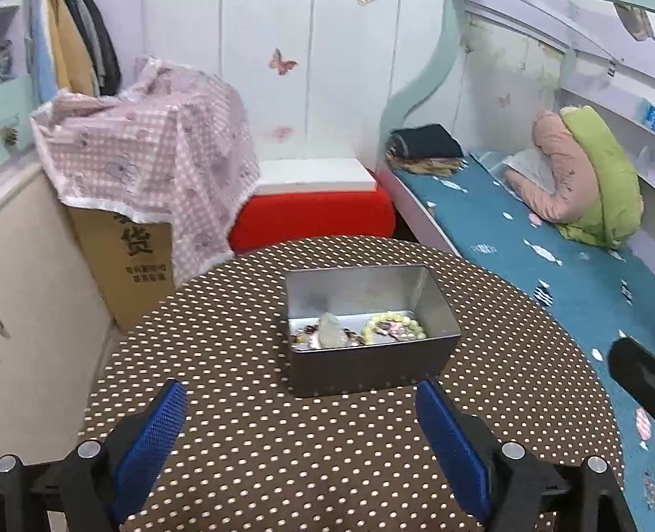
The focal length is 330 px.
Operator: What's nearer the camera in this picture, the pale stone pendant at column 329, row 336 or the red bench at column 313, row 210?
Robot: The pale stone pendant.
Operator: depth check: the open metal tin at column 372, row 365 vs point column 203, row 207, which is farther
Robot: Point column 203, row 207.
Operator: please estimate depth for the pink checked cloth at column 153, row 162
Robot: 73.7 centimeters.
Operator: How far is it from the open metal tin at column 372, row 365 over to the pale stone pendant at column 329, row 336?
Robot: 6.9 centimeters.
